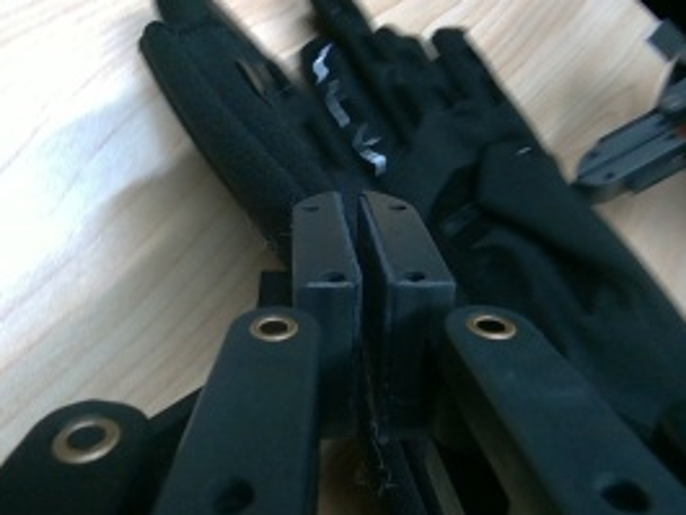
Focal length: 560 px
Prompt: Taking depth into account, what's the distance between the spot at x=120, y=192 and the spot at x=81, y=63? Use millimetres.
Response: 47 mm

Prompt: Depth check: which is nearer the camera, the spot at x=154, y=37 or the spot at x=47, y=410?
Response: The spot at x=47, y=410

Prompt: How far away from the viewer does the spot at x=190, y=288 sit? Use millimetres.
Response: 153 mm

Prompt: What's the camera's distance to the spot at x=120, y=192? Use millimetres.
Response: 156 mm

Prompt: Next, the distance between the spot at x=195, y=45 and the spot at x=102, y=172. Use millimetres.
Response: 48 mm

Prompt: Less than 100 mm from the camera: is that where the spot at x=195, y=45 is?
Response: No

